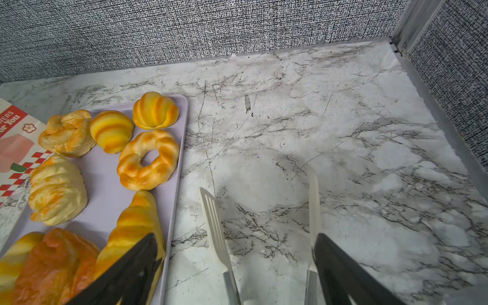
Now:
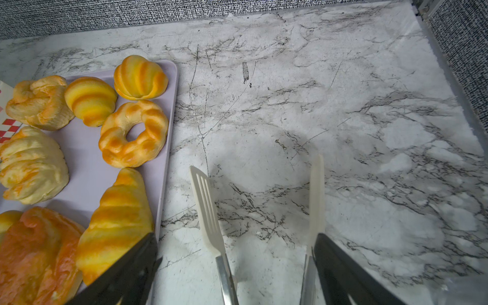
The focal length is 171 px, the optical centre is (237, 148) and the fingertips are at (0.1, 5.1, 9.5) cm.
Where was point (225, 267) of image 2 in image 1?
[232, 283]
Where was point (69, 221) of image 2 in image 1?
[86, 241]
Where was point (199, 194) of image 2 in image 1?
[207, 213]
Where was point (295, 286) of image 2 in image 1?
[299, 303]
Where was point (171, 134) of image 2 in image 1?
[181, 159]
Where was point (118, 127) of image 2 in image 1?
[135, 154]
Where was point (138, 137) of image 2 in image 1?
[153, 162]
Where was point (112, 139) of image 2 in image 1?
[129, 165]
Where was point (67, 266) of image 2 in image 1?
[84, 284]
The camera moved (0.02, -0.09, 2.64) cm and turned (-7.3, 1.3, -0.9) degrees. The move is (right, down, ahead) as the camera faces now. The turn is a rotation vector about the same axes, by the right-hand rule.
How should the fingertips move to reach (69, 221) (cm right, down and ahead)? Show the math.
In image 1: (86, 241)
Lens distortion: small
With the camera's turn undone = (86, 241) rotated by (7.3, -1.3, 0.9) degrees = (87, 214)
Shift in x = 87 − 69 = 18 px
Pixels from centre = 87 − 237 = -150 px
Depth = (focal length × move right − pixels from centre × move ahead) ÷ shift = (171 × 0.02 − (-150) × 2.64) ÷ 18 = (3.42 − (-396)) ÷ 18 = 399.42 ÷ 18 = 22.2 cm
Right of the camera ≈ -21.9 cm
Down from the camera ≈ 9.0 cm
Offset = (right, down, depth) − fingertips = (-21.9, 9.0, 22.2) − (0.1, 5.1, 9.5) = (-22.0, 3.9, 12.7) cm
Between the fingers? no
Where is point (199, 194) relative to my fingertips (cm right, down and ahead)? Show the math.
In image 1: (207, 213)
Lens distortion: small
With the camera's turn undone = (207, 213) rotated by (7.3, -1.3, 0.9) degrees = (203, 189)
Shift in y = 189 − 194 = -5 px, too small to triangulate
Depth by eye ≈ 17.7 cm
Right of the camera ≈ -4.0 cm
Down from the camera ≈ 4.5 cm
Offset = (right, down, depth) − fingertips = (-4.0, 4.5, 17.7) − (0.1, 5.1, 9.5) = (-4.1, -0.6, 8.2) cm
Between the fingers? no
